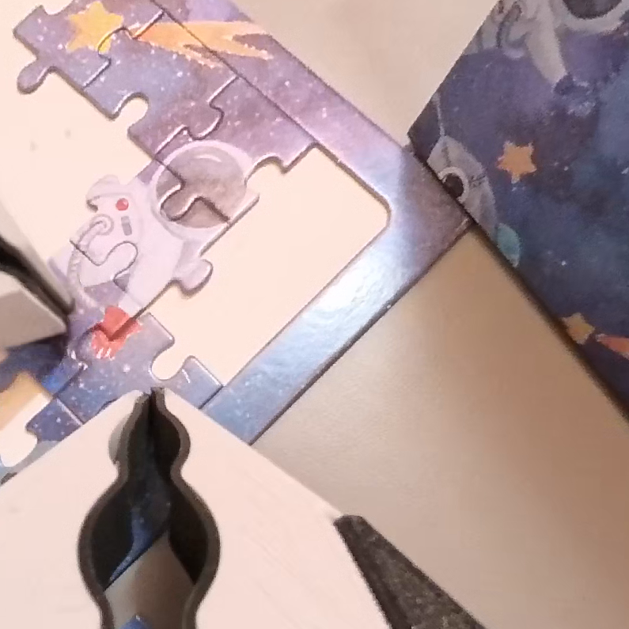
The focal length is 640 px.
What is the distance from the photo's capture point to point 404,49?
197 mm

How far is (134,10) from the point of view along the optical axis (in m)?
0.188

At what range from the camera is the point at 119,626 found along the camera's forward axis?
12.9 cm

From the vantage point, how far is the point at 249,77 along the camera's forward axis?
0.187 meters

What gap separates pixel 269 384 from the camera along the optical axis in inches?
6.21

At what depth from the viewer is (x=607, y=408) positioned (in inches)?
6.73

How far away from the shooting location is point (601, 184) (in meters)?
0.156

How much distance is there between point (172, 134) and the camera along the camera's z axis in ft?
0.581

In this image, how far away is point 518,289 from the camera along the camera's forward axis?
0.178 meters
